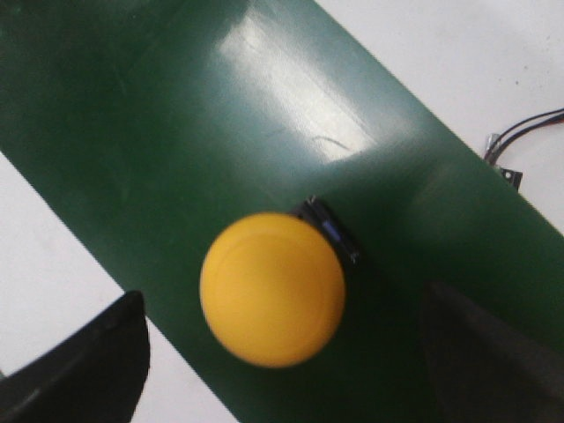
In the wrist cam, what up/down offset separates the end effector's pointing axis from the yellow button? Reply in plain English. Estimate: 0.3 in up.
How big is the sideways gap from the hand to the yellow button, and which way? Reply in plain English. Just about 0.2 in to the left.
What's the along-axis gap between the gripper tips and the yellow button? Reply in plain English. 0.2 in along the approach axis.
